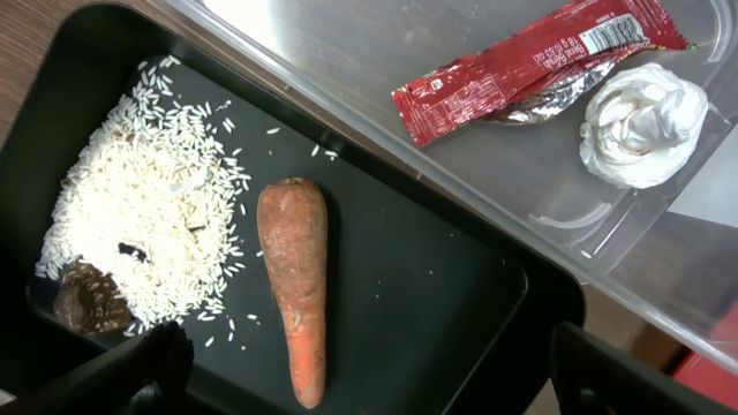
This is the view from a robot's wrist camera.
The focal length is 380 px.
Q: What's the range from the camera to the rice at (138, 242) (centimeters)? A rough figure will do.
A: 20 centimeters
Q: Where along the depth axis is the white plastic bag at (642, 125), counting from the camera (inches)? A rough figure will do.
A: 6 inches
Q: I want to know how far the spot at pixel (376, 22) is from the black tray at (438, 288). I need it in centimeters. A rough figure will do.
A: 15 centimeters
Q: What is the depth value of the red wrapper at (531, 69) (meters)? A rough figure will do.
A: 0.17 meters
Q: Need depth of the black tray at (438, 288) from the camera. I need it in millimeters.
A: 214 millimeters
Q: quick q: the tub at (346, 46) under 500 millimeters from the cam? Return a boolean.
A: true
